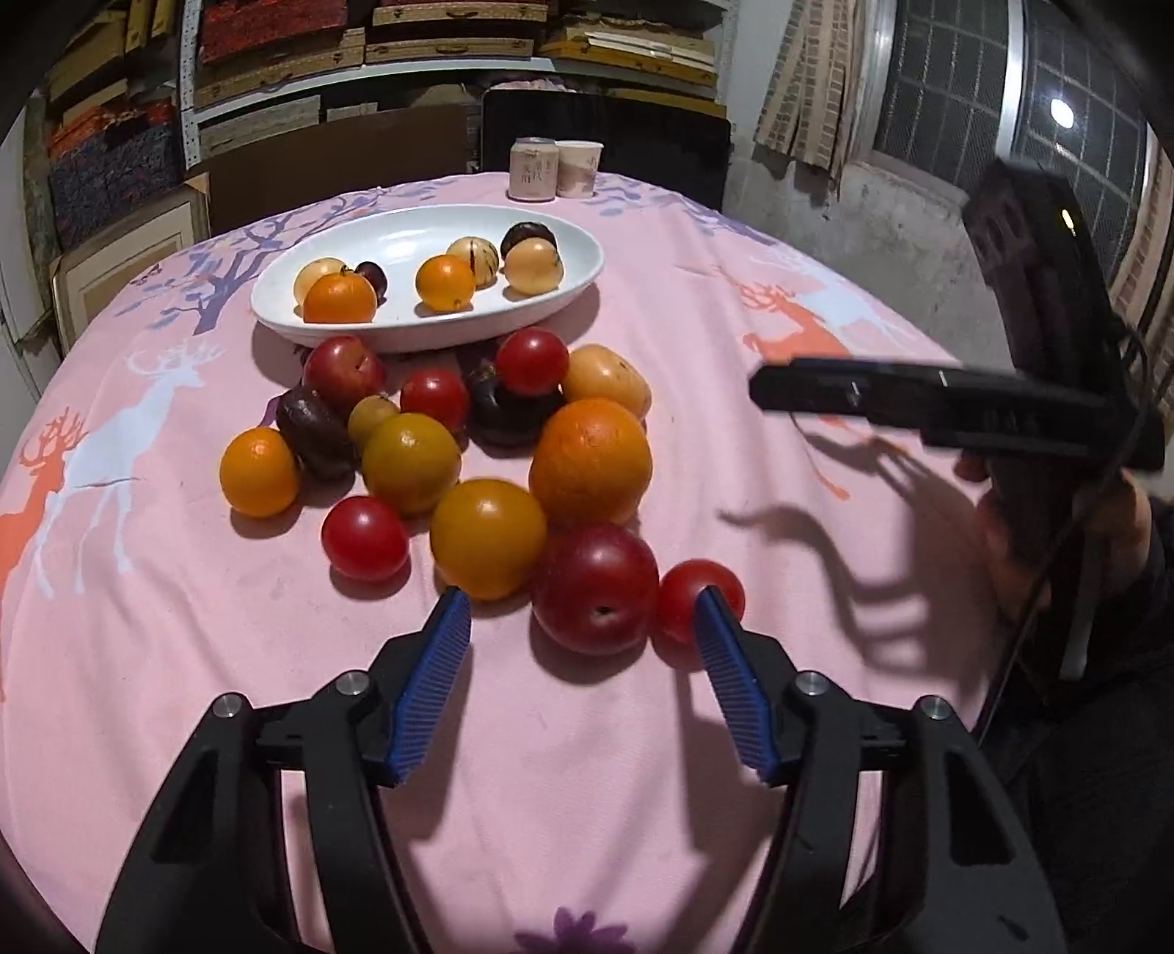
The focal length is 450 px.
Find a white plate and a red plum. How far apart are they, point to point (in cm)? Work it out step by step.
White plate: pixel (439, 339), depth: about 21.7 cm
Red plum: pixel (593, 587), depth: about 11.8 cm
Difference in the image plane: about 12.7 cm
Depth difference = 21.7 - 11.8 = 9.9 cm
Distance = sqrt(difference in the image plane^2 + depth difference^2) = sqrt(12.7^2 + 9.9^2) = 16.1 cm
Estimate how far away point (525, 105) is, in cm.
101.0
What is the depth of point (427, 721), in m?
0.078
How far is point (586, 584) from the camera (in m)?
0.118
